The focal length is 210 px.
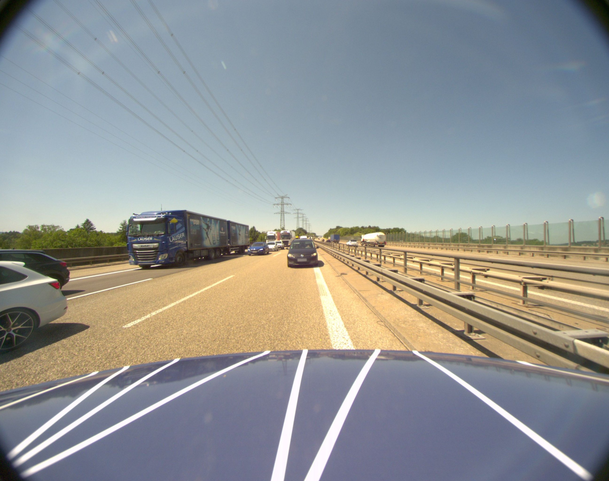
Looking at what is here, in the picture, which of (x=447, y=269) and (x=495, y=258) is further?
(x=495, y=258)

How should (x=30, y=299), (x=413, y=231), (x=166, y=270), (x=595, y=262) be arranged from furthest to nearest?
(x=413, y=231), (x=595, y=262), (x=166, y=270), (x=30, y=299)

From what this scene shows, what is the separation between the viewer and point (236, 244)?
2537 cm

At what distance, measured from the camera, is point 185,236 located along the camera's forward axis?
49.4 feet

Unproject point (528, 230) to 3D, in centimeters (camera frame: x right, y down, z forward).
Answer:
(2416, -133, 2320)

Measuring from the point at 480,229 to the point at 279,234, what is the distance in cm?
4340

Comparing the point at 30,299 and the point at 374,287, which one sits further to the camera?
the point at 374,287

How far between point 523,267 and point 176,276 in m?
20.5

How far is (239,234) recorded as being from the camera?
26.6 meters

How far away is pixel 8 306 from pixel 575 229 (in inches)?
1292

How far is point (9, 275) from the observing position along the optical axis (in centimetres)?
344

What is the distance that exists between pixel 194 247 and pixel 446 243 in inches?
1521

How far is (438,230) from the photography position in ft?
129

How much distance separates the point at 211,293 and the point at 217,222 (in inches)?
577

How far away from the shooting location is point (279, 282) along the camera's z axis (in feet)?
28.0

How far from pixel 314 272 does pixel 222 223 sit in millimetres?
14320

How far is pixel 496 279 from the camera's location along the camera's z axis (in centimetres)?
534

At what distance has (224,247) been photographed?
22278 millimetres

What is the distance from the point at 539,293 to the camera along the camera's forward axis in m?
3.95

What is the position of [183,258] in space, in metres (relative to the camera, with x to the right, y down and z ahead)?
(-8.48, 1.08, 14.86)

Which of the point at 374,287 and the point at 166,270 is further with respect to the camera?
the point at 166,270

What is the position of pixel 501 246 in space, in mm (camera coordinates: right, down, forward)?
(23966, 459, 26105)

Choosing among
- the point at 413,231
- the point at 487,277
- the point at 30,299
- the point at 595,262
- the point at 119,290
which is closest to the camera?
the point at 30,299
